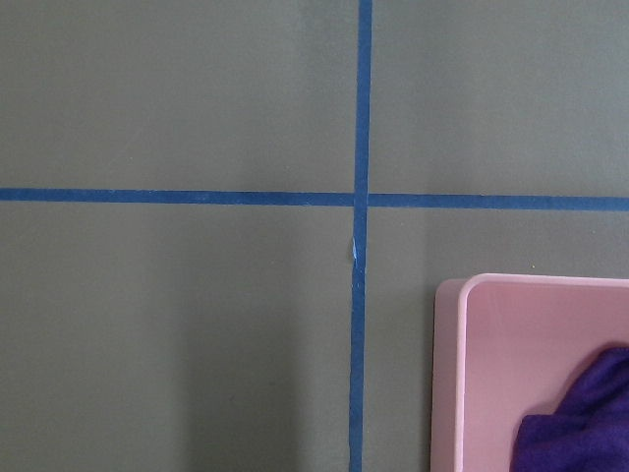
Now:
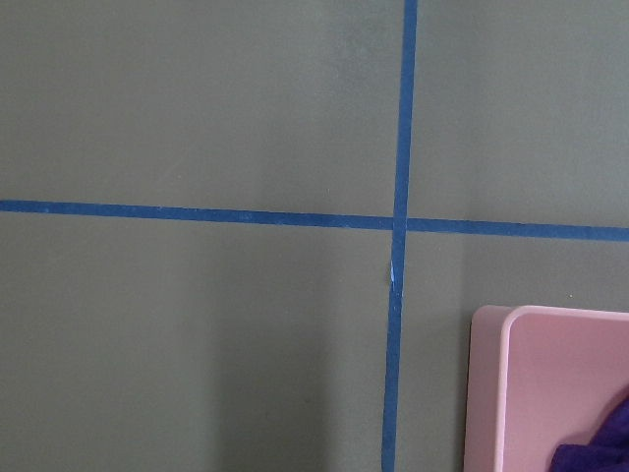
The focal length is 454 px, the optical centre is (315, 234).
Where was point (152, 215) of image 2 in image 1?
[104, 199]
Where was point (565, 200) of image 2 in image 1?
[526, 170]
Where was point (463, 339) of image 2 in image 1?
[427, 314]
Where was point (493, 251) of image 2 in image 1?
[456, 224]
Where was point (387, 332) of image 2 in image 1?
[351, 310]
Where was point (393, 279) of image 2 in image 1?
[356, 256]
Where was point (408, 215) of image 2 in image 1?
[369, 191]
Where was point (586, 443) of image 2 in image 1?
[551, 413]
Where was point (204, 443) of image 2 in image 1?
[168, 432]
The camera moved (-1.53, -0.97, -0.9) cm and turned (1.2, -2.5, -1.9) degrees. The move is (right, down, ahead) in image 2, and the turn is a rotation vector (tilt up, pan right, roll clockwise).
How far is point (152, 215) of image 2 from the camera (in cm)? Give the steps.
Match in image 1: (104, 199)
Lens distortion: small
Corrected for the turn = (104, 199) rotated by (-1.2, 2.5, 1.9) degrees = (129, 203)
Shift in x = 129 - 152 = -23 px
Pixels from centre = 129 - 315 = -186 px
Depth = (focal length * move right - pixels from centre * move ahead) / shift = (454 * (-1.53) - (-186) * (-0.9)) / (-23) = (-694.62 - 167.4) / (-23) = -862.02 / (-23) = 37.5 cm
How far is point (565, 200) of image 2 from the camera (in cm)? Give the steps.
Match in image 1: (526, 170)
Lens distortion: small
Corrected for the turn = (526, 170) rotated by (-1.2, 2.5, 1.9) degrees = (552, 186)
Shift in y = 186 - 200 = -14 px
Pixels from centre = 186 - 234 = -48 px
Depth = (focal length * move down - pixels from centre * move ahead) / shift = (454 * (-0.97) - (-48) * (-0.9)) / (-14) = (-440.38 - 43.2) / (-14) = -483.58 / (-14) = 34.5 cm
